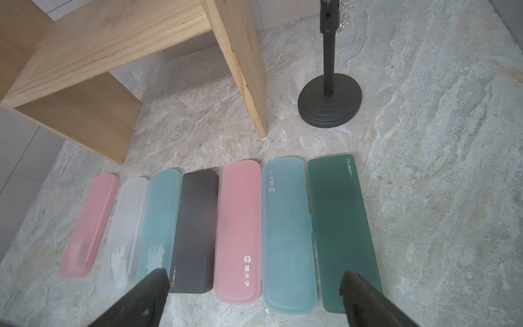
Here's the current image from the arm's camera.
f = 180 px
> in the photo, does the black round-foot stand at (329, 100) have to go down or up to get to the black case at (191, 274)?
down
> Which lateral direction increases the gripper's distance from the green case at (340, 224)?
left
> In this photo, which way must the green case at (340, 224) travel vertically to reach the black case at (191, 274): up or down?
down
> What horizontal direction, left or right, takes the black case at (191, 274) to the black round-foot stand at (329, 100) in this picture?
right
